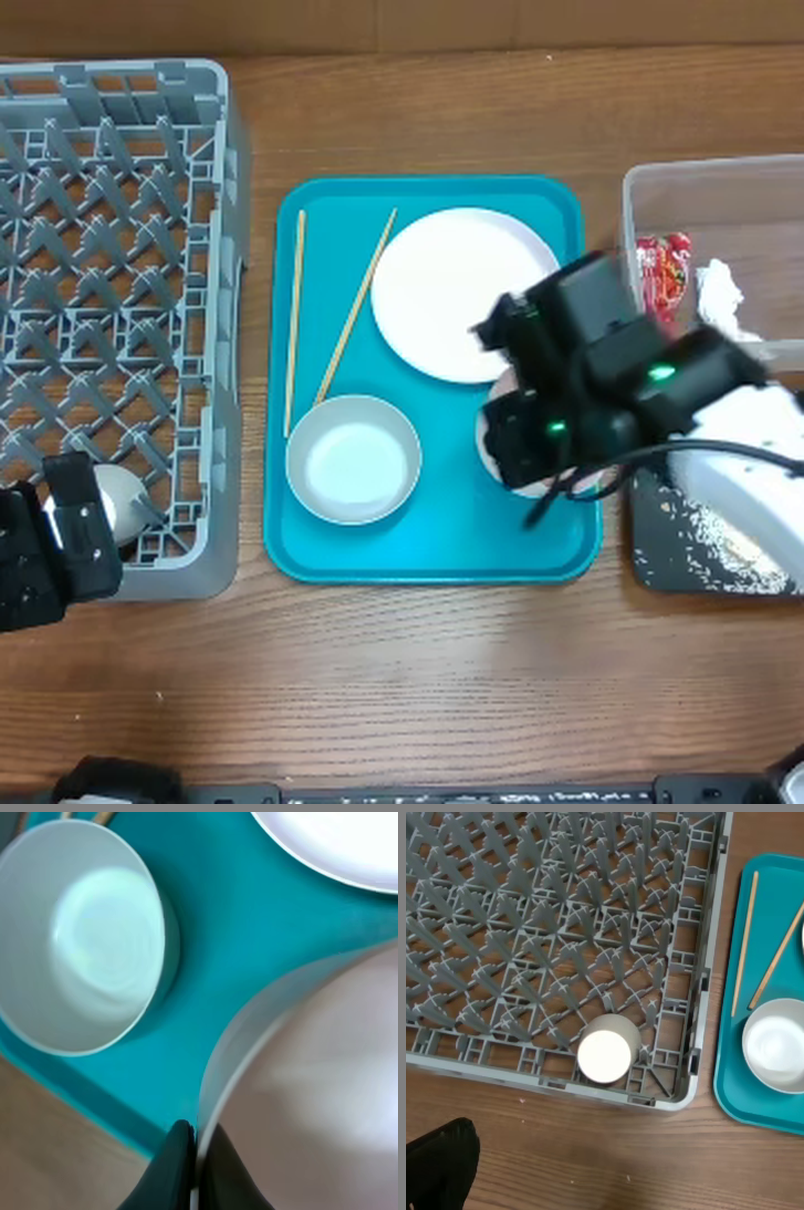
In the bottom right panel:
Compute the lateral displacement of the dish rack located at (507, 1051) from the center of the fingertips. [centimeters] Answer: Left 19.1 centimeters.
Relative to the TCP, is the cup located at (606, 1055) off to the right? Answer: Nope.
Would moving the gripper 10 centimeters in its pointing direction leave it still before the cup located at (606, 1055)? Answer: Yep.
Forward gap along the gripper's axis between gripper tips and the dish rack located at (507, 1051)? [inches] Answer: Roughly 13.0 inches.
